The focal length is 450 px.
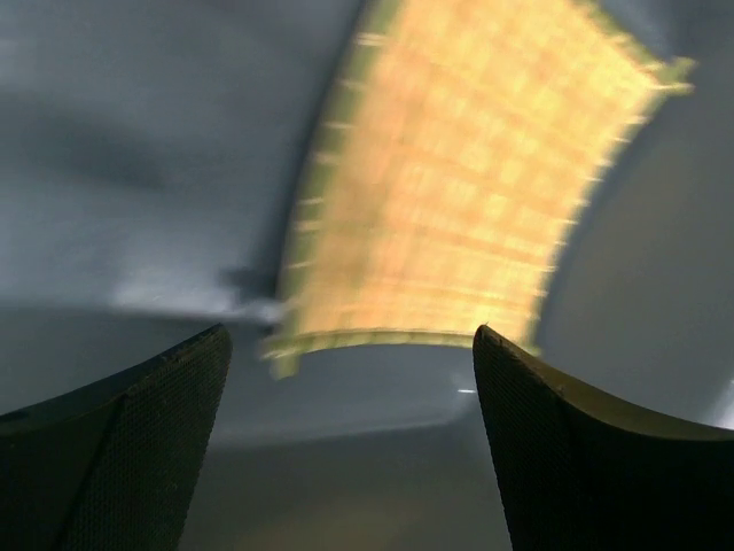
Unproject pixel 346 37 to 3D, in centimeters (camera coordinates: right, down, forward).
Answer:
(-0.8, -9.7, 17.9)

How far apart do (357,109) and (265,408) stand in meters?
0.166

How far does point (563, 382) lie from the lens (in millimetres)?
94

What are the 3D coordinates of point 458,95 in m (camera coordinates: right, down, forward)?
(0.042, -0.085, 0.208)

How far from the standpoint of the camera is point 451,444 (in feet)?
1.100

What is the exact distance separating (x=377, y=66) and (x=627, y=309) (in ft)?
0.769

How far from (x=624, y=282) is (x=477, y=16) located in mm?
206

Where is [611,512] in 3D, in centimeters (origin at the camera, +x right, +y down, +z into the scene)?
(3.6, 3.4, 6.6)

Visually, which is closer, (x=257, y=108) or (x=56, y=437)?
(x=56, y=437)

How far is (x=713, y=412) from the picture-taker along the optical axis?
0.876 feet

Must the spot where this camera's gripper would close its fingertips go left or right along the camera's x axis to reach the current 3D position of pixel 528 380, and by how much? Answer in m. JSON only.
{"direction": "right", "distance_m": 0.041}

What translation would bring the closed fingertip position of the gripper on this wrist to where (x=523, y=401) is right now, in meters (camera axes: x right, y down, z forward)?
(0.041, 0.011, -0.049)

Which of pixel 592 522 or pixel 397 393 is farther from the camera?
pixel 397 393

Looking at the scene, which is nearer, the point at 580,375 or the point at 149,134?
the point at 149,134

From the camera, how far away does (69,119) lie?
0.479 feet

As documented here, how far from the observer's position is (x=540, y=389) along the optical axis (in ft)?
0.298

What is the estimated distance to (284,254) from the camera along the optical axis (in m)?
0.213

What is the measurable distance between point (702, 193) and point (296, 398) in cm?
27.9

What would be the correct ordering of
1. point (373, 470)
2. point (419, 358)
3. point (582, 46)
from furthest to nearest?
point (419, 358) → point (373, 470) → point (582, 46)

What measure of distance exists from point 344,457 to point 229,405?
0.263ft

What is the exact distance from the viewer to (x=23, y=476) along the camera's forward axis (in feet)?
0.199

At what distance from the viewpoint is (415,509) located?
261 millimetres

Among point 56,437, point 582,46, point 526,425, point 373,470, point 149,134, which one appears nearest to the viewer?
point 56,437

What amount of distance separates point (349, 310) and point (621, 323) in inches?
7.64

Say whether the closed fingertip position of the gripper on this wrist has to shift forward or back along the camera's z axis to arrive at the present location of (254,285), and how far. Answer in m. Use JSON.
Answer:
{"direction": "forward", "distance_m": 0.063}

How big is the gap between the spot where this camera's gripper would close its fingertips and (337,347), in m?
0.103

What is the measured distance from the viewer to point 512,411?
10.9 cm
